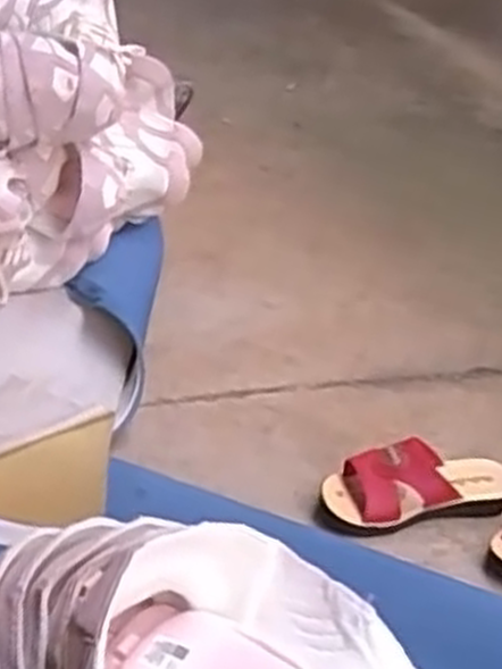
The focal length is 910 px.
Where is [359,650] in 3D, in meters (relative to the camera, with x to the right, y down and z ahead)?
(0.061, 0.181, 0.542)

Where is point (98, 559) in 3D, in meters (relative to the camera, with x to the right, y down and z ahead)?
(-0.092, 0.135, 0.547)

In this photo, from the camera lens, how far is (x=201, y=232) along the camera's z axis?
1.477 metres

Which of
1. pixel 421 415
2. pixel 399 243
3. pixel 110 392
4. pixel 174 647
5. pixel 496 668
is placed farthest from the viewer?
pixel 399 243

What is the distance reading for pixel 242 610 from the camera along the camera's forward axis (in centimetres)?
58.3

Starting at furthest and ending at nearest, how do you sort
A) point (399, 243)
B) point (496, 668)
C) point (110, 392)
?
1. point (399, 243)
2. point (110, 392)
3. point (496, 668)

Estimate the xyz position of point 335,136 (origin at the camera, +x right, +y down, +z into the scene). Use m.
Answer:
(0.180, -0.427, 1.962)

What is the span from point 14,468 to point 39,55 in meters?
0.514

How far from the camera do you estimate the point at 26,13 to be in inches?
49.17

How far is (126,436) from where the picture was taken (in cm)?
111.4

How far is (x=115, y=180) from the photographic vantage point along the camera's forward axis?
122.0 cm

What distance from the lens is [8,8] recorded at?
126.0cm

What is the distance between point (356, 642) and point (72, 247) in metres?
0.828

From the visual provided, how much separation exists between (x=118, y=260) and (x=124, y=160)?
150 mm

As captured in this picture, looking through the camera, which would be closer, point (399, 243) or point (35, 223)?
point (35, 223)

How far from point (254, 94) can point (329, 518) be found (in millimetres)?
1281

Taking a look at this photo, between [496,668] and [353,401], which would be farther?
[353,401]

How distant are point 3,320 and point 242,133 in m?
0.833

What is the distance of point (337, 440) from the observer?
1134mm

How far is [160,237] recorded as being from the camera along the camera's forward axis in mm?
1408

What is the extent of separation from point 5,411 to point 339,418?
419 mm

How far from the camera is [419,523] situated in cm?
102.9
